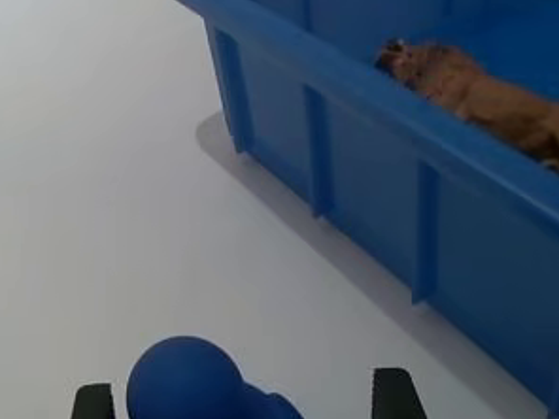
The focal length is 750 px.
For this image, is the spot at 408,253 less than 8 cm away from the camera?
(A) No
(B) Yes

(A) No

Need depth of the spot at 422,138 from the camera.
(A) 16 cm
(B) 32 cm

(A) 16 cm

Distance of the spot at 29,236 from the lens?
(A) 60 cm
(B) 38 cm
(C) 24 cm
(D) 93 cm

(C) 24 cm

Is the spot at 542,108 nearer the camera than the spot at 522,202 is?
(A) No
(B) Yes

(A) No

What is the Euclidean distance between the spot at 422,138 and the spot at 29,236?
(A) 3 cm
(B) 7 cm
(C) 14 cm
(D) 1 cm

(C) 14 cm

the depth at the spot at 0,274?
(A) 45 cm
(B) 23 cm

(B) 23 cm

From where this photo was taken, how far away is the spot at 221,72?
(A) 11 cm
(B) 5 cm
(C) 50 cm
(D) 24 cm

(D) 24 cm

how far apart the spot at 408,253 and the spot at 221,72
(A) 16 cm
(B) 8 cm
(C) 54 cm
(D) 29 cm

(B) 8 cm

